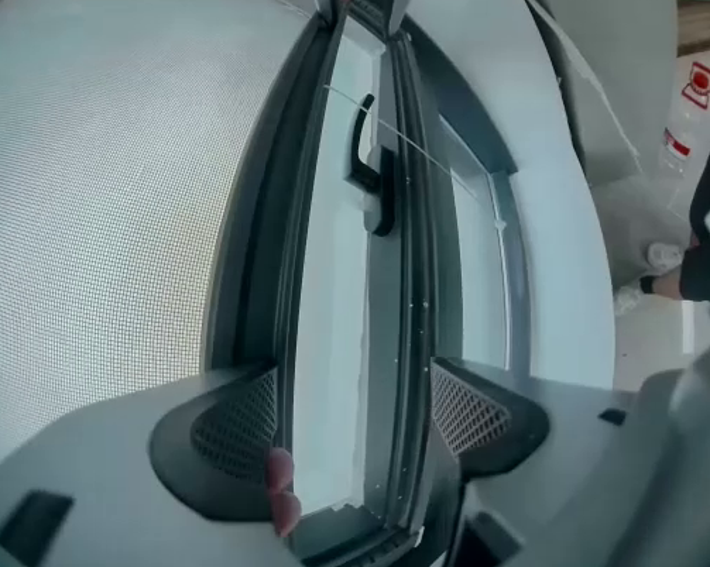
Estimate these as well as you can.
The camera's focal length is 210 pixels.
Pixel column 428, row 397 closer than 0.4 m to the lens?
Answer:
yes
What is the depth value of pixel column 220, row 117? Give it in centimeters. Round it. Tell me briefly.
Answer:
Pixel column 220, row 117 is at a depth of 15 cm.
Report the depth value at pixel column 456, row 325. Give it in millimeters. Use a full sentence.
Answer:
Seen from the camera, pixel column 456, row 325 lies at a depth of 228 mm.
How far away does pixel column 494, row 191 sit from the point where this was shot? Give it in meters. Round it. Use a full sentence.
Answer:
Along the camera's viewing axis, pixel column 494, row 191 is 0.72 m out.
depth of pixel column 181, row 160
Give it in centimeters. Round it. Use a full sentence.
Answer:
Measured from the camera, pixel column 181, row 160 is 13 cm away.
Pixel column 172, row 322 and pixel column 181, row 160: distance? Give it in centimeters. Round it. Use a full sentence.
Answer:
The direct distance between pixel column 172, row 322 and pixel column 181, row 160 works out to 13 cm.
